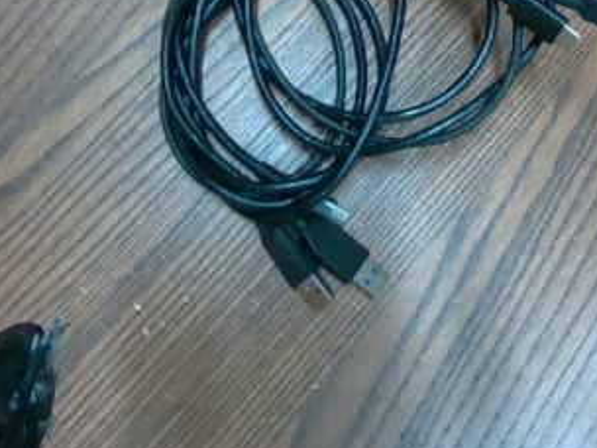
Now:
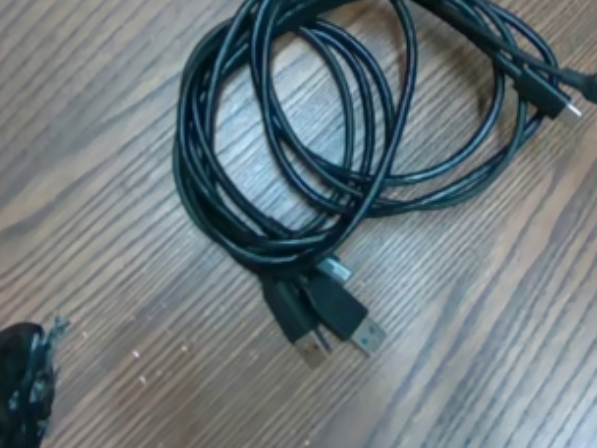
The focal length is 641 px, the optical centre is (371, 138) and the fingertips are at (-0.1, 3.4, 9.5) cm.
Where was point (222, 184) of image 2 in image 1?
[212, 132]
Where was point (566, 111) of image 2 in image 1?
[564, 32]
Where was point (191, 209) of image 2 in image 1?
[182, 158]
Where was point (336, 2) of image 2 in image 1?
out of view
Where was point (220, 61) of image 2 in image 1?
[202, 5]
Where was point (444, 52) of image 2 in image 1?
out of view
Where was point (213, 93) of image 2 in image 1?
[196, 38]
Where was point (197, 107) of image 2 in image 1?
[181, 53]
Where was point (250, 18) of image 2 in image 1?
out of view
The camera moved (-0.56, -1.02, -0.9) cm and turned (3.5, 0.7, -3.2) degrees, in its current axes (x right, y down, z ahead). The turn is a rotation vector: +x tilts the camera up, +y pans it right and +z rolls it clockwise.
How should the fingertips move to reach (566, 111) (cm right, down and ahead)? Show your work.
Same point in image 1: (564, 32)
Lens distortion: small
Corrected for the turn = (564, 32) rotated by (-3.5, -0.7, 3.2) degrees = (559, 83)
Parallax in y = 83 - 111 = -28 px
Pixels from centre = 83 - 138 = -55 px
Depth = (focal length * move down - pixels from centre * move ahead) / parallax = (641 * (-1.02) - (-55) * (-0.9)) / (-28) = (-653.82 - 49.5) / (-28) = -703.32 / (-28) = 25.1 cm
Right of the camera = (x - centre x) * depth / focal length = (566 - 371) * 25.1 / 641 = 7.6 cm
Down from the camera = (y - centre y) * depth / focal length = (111 - 138) * 25.1 / 641 = -1.1 cm
From the fingertips = (right, down, depth) - fingertips = (7.6, -1.1, 25.1) - (-0.1, 3.4, 9.5) = (7.7, -4.5, 15.6) cm
If I closed now, would that point be between the fingertips? no
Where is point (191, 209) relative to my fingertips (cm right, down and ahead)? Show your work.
Same point in image 1: (182, 158)
Lens distortion: small
Corrected for the turn = (182, 158) rotated by (-3.5, -0.7, 3.2) degrees = (171, 187)
Parallax in y = 187 - 209 = -22 px
Pixels from centre = 187 - 138 = 49 px
Depth = (focal length * move down - pixels from centre * move ahead) / parallax = (641 * (-1.02) - 49 * (-0.9)) / (-22) = (-653.82 - (-44.1)) / (-22) = -609.72 / (-22) = 27.7 cm
Right of the camera = (x - centre x) * depth / focal length = (191 - 371) * 27.7 / 641 = -7.8 cm
Down from the camera = (y - centre y) * depth / focal length = (209 - 138) * 27.7 / 641 = 3.1 cm
From the fingertips = (right, down, depth) - fingertips = (-7.8, 3.1, 27.7) - (-0.1, 3.4, 9.5) = (-7.7, -0.3, 18.2) cm
If I closed now, would that point be between the fingertips? no
